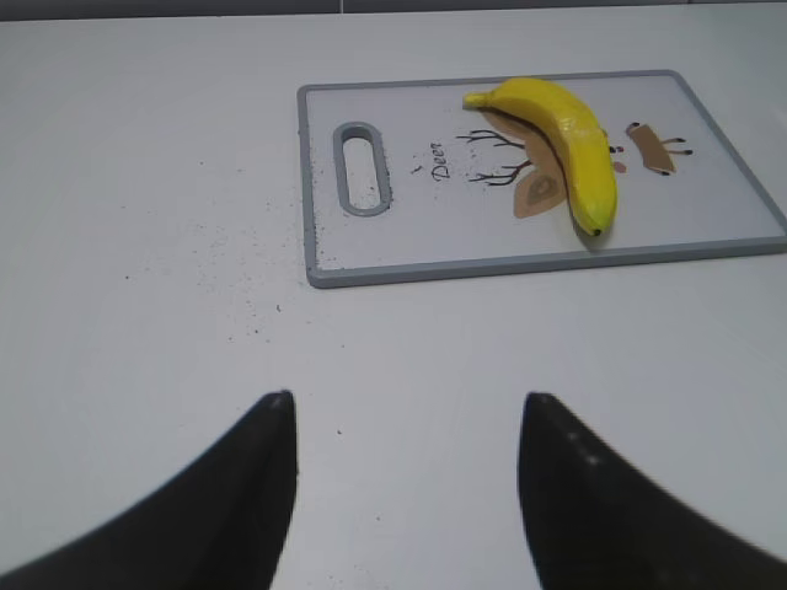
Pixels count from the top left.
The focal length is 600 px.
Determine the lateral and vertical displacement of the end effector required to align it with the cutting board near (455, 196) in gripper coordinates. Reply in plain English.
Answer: Move 4.2 cm right and 3.2 cm down.
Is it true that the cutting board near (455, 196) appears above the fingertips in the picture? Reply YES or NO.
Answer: YES.
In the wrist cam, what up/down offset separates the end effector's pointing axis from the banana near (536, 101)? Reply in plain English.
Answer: Approximately 3.4 cm up.
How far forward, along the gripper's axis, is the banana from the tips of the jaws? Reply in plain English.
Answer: Approx. 41.9 cm.
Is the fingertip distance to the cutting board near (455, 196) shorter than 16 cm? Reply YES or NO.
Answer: NO
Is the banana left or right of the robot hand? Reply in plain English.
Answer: Right.
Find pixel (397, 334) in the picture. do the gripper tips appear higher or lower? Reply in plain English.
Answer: In the picture, the gripper tips appear lower than pixel (397, 334).
